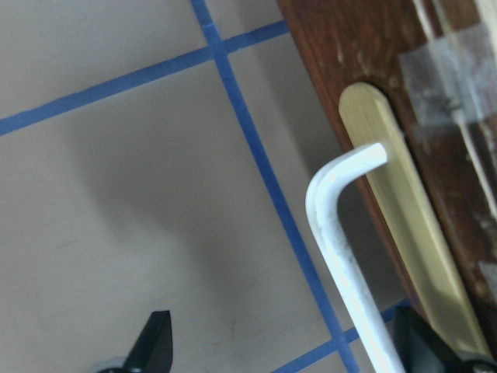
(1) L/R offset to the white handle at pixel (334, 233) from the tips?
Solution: right by 0.7 inches
